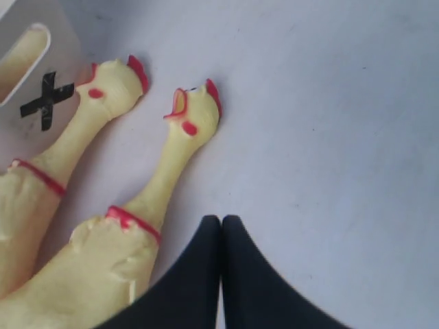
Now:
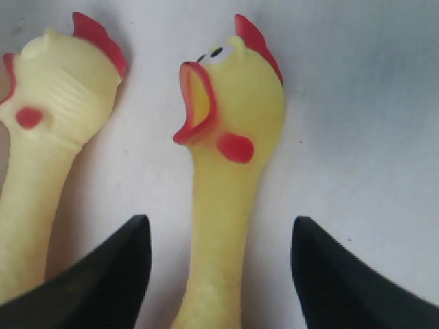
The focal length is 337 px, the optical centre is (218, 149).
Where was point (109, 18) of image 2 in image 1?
[145, 64]
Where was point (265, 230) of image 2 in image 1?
[192, 181]
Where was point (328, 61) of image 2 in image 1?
[245, 113]
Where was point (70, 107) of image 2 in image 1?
[116, 95]
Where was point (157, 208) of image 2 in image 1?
[140, 160]
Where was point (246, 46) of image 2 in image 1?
[207, 92]
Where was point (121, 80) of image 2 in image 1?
[142, 94]
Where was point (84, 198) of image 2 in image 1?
[101, 146]
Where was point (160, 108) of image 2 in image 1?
[158, 112]
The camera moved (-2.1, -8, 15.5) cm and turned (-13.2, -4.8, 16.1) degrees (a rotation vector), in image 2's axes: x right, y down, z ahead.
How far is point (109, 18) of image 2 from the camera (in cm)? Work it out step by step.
Match in image 1: (145, 64)
Lens distortion: small
Without the rotation = (145, 64) rotated by (13.2, 4.8, -16.1) degrees = (136, 0)
Disparity in x = 136 − 109 = 27 px
Pixels from centre = 136 − 218 = -82 px
Depth = (focal length × move right − pixels from centre × move ahead) / disparity = (337 × (-2.1) − (-82) × 15.5) / 27 = (-707.7 − (-1271)) / 27 = 563.3 / 27 = 20.9 cm
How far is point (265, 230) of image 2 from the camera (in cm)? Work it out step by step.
Match in image 1: (192, 181)
Lens distortion: small
Without the rotation = (192, 181) rotated by (13.2, 4.8, -16.1) degrees = (219, 106)
Disparity in y = 106 − 230 = -124 px
Pixels from centre = 106 − 149 = -43 px
Depth = (focal length × move down − pixels from centre × move ahead) / disparity = (337 × (-8) − (-43) × 15.5) / (-124) = (-2696 − (-666.5)) / (-124) = -2029.5 / (-124) = 16.4 cm
